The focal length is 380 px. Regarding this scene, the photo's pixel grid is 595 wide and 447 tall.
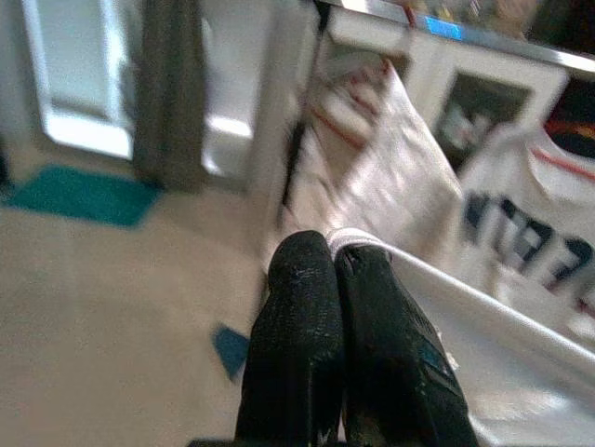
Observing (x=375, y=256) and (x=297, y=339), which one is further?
(x=375, y=256)

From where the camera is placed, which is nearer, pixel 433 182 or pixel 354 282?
pixel 354 282

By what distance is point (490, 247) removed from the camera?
0.715 m

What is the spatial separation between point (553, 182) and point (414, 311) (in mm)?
694

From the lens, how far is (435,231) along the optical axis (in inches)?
20.35

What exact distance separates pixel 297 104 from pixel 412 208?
0.239m

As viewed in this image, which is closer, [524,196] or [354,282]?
[354,282]

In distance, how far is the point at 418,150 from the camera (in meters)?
0.504

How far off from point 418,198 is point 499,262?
0.308 m

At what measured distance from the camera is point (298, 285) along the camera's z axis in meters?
0.070

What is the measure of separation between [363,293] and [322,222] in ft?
1.635

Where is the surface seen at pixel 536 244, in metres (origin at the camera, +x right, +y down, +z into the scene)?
(0.412, 0.035, 0.660)

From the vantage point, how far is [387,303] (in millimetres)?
67

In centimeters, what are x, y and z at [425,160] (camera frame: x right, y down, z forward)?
(16.4, -8.4, 50.1)

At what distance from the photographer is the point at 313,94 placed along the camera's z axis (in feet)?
1.831

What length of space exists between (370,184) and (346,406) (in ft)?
1.567

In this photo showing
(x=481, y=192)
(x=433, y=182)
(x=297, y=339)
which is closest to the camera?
(x=297, y=339)

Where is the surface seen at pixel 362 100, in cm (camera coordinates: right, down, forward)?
(9.2, -19.1, 58.0)

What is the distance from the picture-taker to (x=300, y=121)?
587mm

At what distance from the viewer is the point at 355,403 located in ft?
0.202

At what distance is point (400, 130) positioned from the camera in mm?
512

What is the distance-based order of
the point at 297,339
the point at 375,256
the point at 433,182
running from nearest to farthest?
1. the point at 297,339
2. the point at 375,256
3. the point at 433,182
